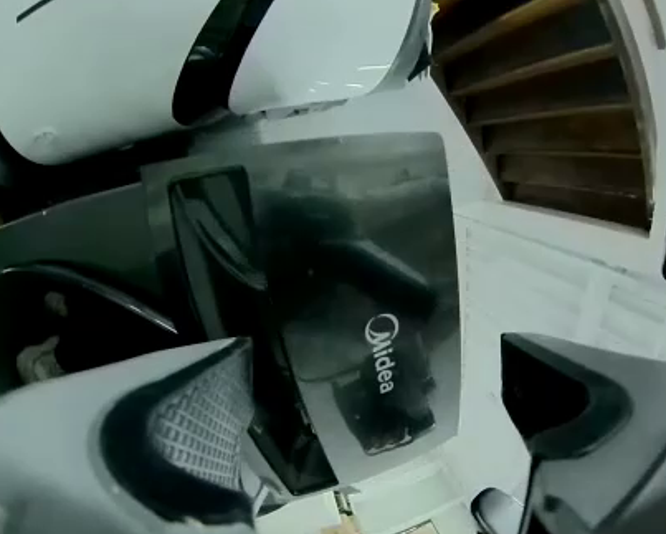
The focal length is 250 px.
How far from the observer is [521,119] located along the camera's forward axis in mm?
1154

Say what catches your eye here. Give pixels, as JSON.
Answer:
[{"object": "Midea logo", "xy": [382, 359]}]

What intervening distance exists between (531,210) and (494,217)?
15.54 inches

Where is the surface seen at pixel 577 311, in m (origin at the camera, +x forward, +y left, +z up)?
(1.439, -1.889, -0.457)

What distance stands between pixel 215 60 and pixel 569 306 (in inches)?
98.79

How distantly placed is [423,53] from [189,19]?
522 mm

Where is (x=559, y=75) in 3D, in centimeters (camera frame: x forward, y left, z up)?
(68.9, -111.2, 92.3)

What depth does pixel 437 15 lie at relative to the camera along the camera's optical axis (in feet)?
3.039

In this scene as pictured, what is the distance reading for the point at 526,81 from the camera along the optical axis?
89.0 centimetres

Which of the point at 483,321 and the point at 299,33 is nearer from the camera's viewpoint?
the point at 299,33

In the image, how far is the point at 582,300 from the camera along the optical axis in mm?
1219

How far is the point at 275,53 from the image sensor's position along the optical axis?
0.994 ft

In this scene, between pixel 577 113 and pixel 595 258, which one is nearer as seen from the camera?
pixel 577 113

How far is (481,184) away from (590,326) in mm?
1447

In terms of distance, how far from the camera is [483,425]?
3.068 meters

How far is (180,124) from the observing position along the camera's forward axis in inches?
16.82

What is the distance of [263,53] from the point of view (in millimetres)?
298

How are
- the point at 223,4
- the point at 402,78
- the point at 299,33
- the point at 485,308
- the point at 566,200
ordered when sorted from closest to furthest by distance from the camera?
1. the point at 223,4
2. the point at 299,33
3. the point at 402,78
4. the point at 566,200
5. the point at 485,308
